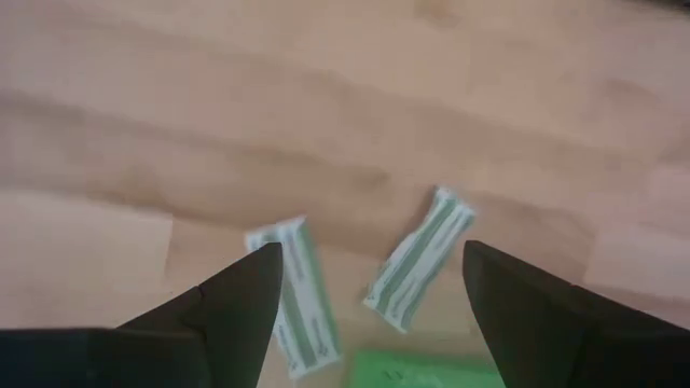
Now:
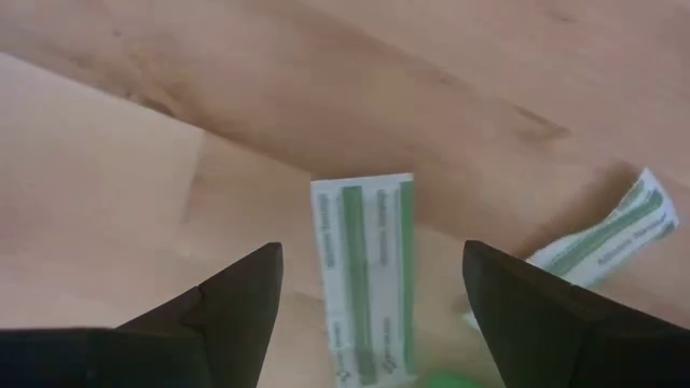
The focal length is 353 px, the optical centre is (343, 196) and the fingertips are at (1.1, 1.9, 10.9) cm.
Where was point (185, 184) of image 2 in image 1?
[164, 251]
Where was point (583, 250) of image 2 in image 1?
[424, 242]
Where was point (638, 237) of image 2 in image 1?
[453, 228]
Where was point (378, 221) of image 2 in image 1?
[291, 250]
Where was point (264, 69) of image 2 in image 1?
[205, 174]
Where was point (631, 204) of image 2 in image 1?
[435, 210]
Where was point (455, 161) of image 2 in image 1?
[329, 204]
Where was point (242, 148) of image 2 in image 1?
[196, 222]
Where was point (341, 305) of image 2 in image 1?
[280, 312]
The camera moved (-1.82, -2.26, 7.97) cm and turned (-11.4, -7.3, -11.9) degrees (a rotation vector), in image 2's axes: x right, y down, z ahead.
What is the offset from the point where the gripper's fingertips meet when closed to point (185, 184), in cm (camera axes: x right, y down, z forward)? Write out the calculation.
Match in image 1: (164, 251)
Lens distortion: small
Corrected for the turn = (164, 251) rotated by (11.4, 7.3, 11.9) degrees = (217, 148)
Parallax in y = 148 - 184 = -36 px
Pixels from centre = 148 - 196 = -48 px
Depth = (focal length · move down - pixels from centre · move ahead) / parallax = (353 · (-2.26) - (-48) · 7.97) / (-36) = (-797.78 - (-382.56)) / (-36) = -415.22 / (-36) = 11.5 cm
Right of the camera = (x - centre x) · depth / focal length = (185 - 343) · 11.5 / 353 = -5.1 cm
Down from the camera = (y - centre y) · depth / focal length = (184 - 196) · 11.5 / 353 = -0.4 cm
Offset = (right, down, depth) - fingertips = (-5.1, -0.4, 11.5) - (1.1, 1.9, 10.9) = (-6.2, -2.3, 0.6) cm
Between the fingers? no
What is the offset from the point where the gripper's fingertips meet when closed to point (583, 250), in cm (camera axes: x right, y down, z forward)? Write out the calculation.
Match in image 1: (424, 242)
Lens distortion: small
Corrected for the turn = (424, 242) rotated by (11.4, 7.3, 11.9) degrees = (467, 193)
Parallax in x = 467 - 583 = -116 px
Pixels from centre = 467 - 343 = 124 px
Depth = (focal length · move right - pixels from centre · move ahead) / parallax = (353 · (-1.82) - 124 · 7.97) / (-116) = (-642.46 - 988.28) / (-116) = -1630.74 / (-116) = 14.1 cm
Right of the camera = (x - centre x) · depth / focal length = (583 - 343) · 14.1 / 353 = 9.6 cm
Down from the camera = (y - centre y) · depth / focal length = (250 - 196) · 14.1 / 353 = 2.2 cm
Offset = (right, down, depth) - fingertips = (9.6, 2.2, 14.1) - (1.1, 1.9, 10.9) = (8.5, 0.3, 3.2) cm
Between the fingers? no
